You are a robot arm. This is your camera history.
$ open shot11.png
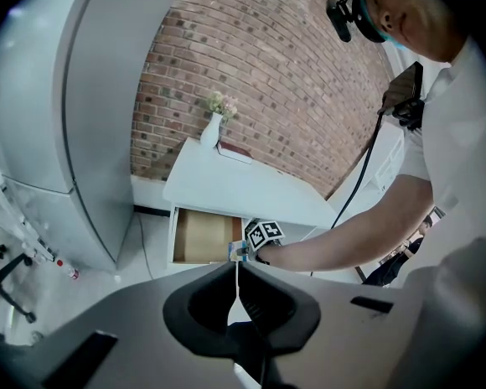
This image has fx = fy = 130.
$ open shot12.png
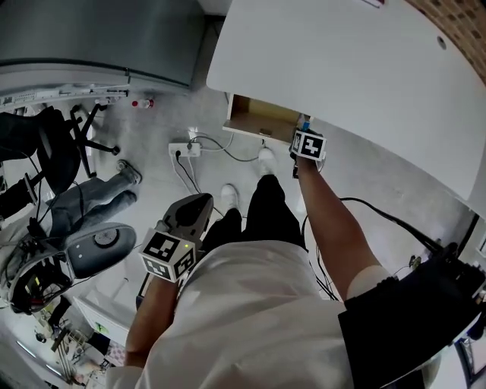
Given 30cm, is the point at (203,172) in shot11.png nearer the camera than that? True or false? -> False
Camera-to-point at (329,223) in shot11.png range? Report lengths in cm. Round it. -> 77
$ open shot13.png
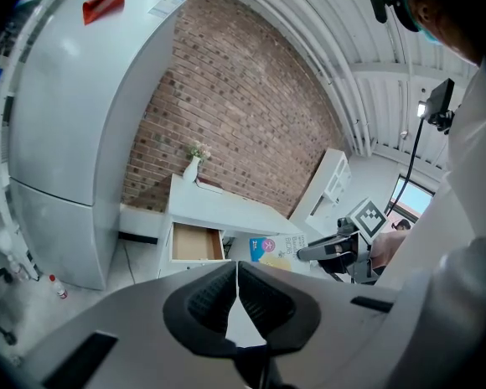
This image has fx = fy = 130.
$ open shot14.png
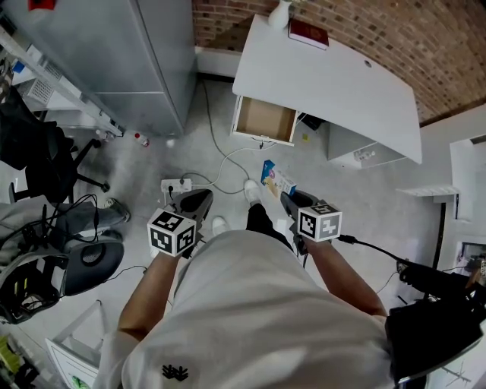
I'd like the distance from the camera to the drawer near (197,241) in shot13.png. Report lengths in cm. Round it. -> 75
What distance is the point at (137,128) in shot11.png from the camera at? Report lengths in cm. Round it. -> 64
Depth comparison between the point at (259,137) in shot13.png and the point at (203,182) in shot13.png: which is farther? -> point at (259,137) in shot13.png
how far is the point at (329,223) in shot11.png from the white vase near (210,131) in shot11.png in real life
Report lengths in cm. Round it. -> 98
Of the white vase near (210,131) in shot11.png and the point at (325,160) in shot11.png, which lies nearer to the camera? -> white vase near (210,131) in shot11.png
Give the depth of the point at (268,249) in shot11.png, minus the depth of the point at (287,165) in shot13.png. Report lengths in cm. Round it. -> -132
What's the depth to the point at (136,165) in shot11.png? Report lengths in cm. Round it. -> 79
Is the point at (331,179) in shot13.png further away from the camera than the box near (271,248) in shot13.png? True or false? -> True
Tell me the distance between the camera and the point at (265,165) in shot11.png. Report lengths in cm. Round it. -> 105
